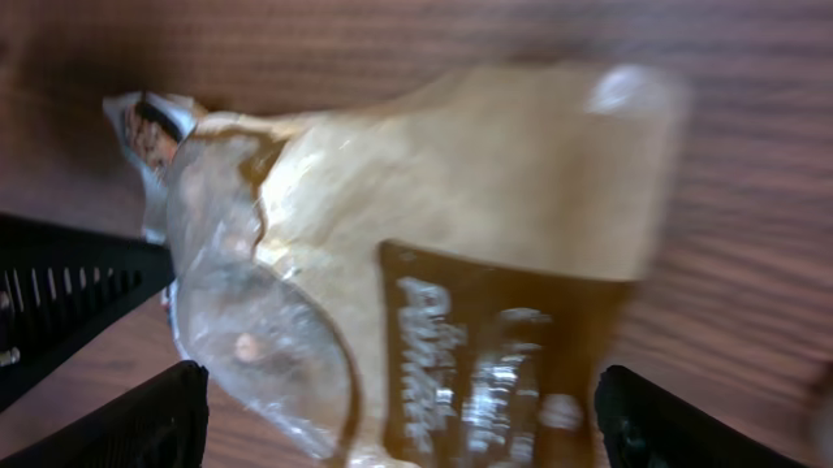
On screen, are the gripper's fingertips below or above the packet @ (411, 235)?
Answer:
Below.
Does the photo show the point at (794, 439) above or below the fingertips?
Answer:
Below.
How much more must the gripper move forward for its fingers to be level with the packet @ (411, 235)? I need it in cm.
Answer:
Roughly 8.2cm.
